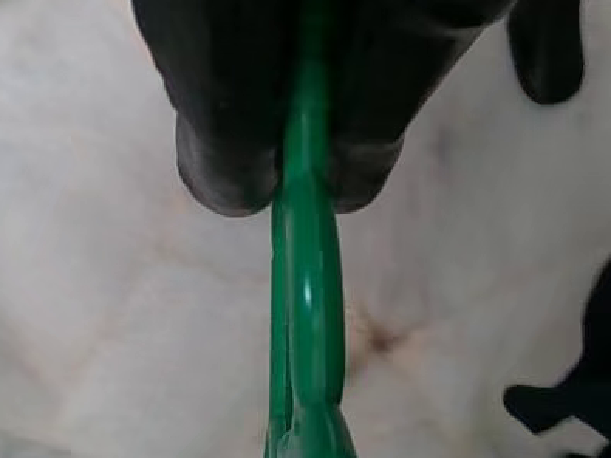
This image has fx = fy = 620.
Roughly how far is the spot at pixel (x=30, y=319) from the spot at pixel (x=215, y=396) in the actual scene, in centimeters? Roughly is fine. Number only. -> 20
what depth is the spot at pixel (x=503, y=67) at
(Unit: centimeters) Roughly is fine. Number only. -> 62
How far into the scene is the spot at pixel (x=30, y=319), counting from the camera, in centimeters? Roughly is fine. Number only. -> 59
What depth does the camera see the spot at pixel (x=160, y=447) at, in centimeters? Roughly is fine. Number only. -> 61
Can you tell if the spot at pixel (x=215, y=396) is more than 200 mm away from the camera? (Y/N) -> Y
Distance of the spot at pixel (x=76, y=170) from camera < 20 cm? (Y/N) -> N
